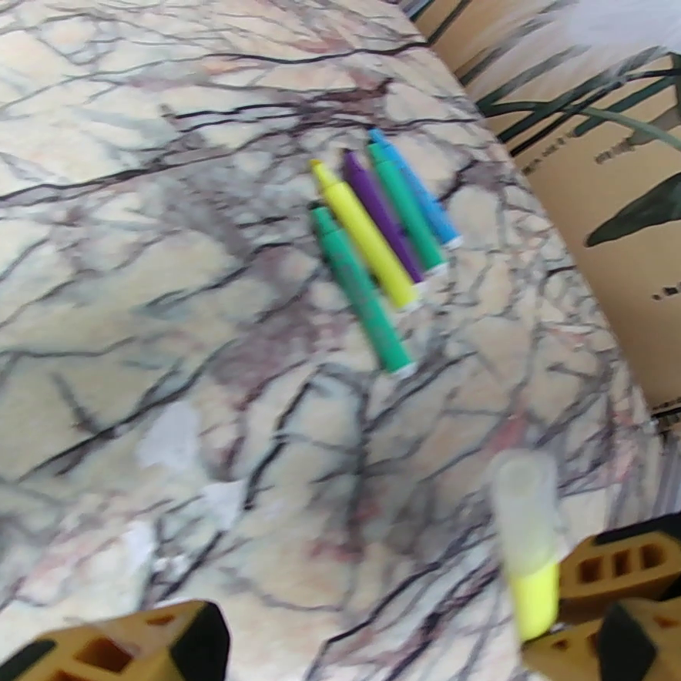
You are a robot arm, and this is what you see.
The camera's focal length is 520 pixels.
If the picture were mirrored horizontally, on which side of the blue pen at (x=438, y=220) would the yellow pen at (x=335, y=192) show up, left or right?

right

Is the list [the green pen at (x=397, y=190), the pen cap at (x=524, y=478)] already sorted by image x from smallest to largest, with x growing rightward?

yes

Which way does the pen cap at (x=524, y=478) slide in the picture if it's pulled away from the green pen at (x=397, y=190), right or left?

right

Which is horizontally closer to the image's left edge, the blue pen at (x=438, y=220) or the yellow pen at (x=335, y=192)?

the yellow pen

